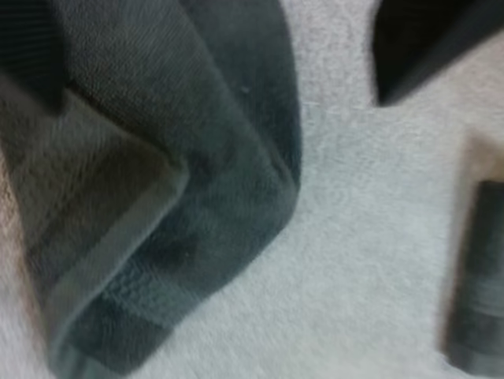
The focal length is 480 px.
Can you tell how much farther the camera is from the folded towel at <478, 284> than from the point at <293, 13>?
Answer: Approx. 6 cm
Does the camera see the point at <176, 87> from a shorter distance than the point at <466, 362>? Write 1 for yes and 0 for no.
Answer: 1
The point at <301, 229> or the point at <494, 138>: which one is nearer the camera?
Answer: The point at <301, 229>
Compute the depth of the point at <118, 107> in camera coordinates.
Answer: Approx. 25 cm
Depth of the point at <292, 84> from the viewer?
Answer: Approx. 30 cm
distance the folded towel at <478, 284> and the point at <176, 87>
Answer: Approx. 27 cm
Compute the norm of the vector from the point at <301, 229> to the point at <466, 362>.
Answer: Approx. 17 cm
